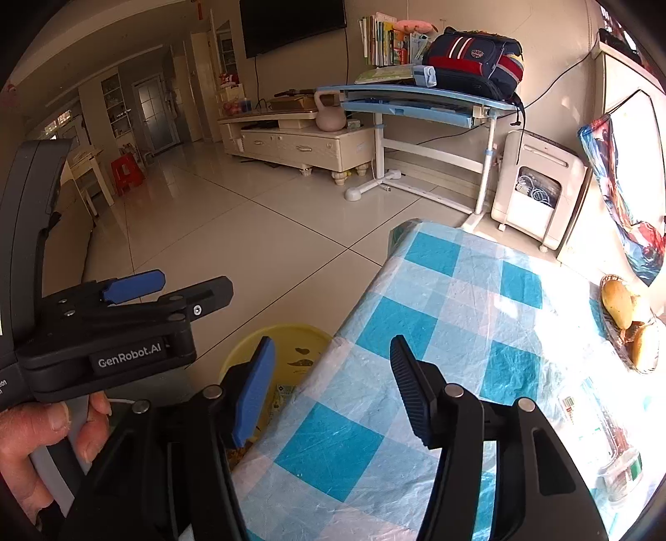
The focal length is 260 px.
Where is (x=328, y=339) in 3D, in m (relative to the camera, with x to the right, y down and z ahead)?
(-0.008, 0.100, 0.416)

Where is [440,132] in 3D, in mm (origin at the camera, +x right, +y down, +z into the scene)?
(562, -769, 1104)

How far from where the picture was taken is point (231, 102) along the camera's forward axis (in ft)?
5.920

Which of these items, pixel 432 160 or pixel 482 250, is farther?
pixel 432 160

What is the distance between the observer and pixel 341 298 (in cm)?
81.0

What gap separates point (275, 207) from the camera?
1.297 m

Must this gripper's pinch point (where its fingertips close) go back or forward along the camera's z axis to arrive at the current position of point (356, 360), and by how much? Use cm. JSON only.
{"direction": "forward", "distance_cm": 6.5}

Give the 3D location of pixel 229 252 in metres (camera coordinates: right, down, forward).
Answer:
(-0.452, -0.117, 1.053)

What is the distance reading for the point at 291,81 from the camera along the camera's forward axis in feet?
5.140

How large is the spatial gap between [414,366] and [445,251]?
0.215 m

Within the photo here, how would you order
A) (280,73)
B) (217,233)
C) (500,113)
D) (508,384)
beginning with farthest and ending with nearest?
(280,73) → (217,233) → (500,113) → (508,384)

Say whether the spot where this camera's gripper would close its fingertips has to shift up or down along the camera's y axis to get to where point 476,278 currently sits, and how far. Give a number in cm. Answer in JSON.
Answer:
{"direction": "up", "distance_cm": 3.8}

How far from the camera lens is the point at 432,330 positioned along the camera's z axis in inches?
8.14

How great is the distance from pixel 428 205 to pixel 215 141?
339.4 centimetres

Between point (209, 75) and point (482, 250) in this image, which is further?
point (209, 75)

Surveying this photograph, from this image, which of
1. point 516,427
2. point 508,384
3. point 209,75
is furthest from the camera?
point 209,75

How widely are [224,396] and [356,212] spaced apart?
116.0cm

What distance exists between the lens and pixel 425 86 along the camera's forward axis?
2.050 feet

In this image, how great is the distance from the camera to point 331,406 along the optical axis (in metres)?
0.169

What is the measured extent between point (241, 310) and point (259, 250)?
316 mm

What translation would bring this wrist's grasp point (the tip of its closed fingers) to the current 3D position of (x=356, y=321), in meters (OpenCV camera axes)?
(0.019, 0.000, 0.090)

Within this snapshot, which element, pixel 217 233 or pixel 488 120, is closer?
pixel 488 120

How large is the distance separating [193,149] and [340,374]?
414.7cm

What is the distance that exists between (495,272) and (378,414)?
0.198m

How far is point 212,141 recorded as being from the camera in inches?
124.57

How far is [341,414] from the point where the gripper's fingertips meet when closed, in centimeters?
7.0

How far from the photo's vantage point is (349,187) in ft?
4.510
